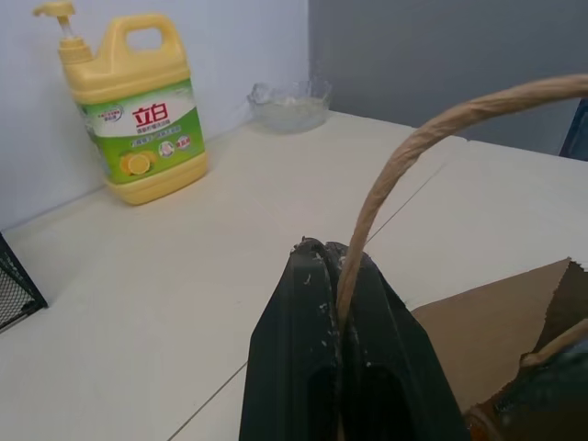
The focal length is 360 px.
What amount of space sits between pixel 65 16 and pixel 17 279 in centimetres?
29.0

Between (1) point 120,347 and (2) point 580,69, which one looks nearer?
(1) point 120,347

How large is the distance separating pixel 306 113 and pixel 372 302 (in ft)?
2.157

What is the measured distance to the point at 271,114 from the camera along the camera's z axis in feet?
2.211

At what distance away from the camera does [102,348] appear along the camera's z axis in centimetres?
32.3

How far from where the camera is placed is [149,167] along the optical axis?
501mm

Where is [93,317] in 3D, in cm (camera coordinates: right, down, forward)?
(-19.9, 9.7, 35.5)

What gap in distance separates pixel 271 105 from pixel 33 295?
1.526ft

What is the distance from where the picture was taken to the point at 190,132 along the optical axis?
522 millimetres

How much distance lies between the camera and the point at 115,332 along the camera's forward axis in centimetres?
33.7

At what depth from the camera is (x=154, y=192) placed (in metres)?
0.524

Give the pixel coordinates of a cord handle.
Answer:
(403, 156)

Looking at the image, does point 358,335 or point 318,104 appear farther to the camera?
point 318,104

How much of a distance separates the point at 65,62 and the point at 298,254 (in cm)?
45.6

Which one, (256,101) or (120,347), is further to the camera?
(256,101)

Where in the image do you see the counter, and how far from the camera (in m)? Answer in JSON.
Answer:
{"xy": [211, 277], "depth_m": 0.389}

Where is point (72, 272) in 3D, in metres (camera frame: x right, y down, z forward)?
(-0.256, 0.060, 0.414)

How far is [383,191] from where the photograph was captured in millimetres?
63

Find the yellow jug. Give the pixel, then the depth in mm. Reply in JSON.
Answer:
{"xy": [132, 111], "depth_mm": 450}

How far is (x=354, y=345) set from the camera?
0.059 metres
